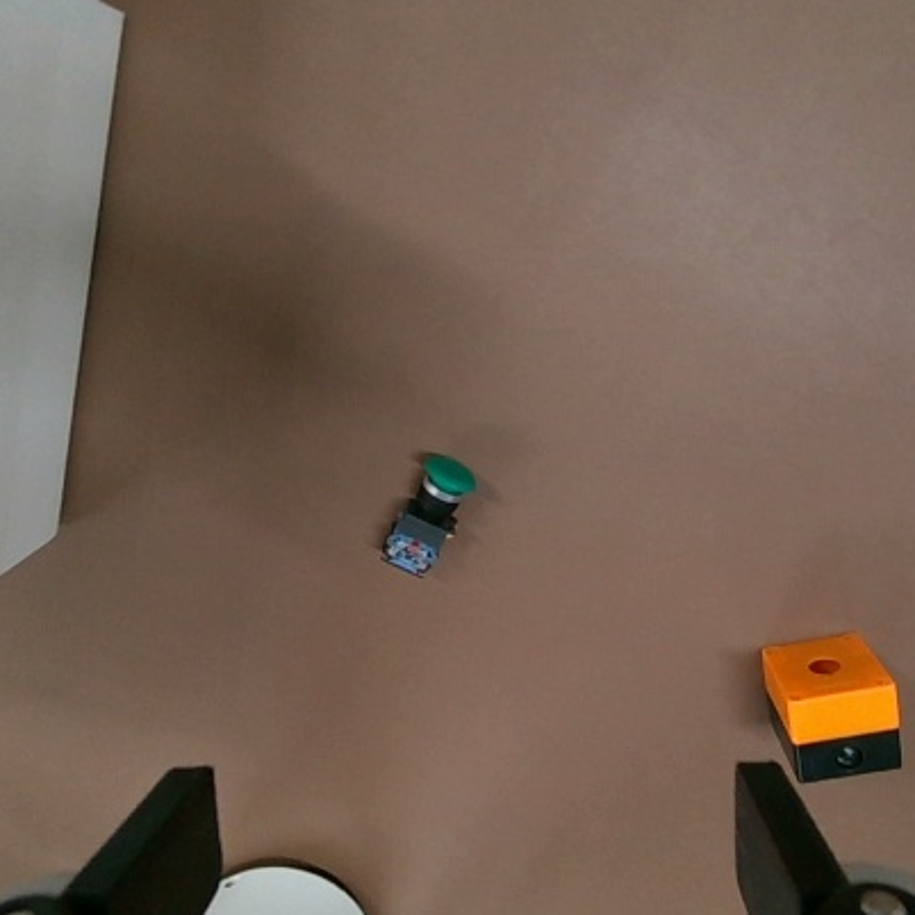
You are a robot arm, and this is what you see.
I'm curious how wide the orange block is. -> 8.0 centimetres wide.
